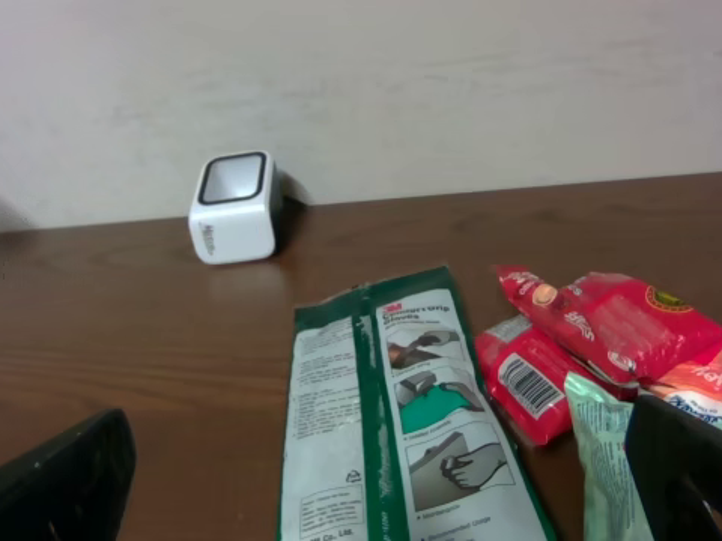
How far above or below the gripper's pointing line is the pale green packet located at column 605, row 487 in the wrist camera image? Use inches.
down by 4.4 in
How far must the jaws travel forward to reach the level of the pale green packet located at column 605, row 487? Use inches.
3.4 in
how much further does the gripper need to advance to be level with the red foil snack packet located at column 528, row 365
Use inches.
6.6 in
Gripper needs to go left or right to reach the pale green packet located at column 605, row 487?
right
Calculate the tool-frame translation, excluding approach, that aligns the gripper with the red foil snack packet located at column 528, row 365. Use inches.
right by 3.6 in; down by 4.0 in
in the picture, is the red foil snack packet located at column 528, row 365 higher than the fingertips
yes
